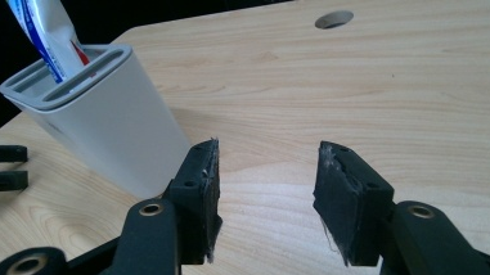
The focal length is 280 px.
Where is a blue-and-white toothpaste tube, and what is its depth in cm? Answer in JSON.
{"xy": [41, 16], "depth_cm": 21.4}
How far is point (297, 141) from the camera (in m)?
0.241
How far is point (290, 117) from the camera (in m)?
0.267
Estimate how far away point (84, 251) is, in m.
0.240
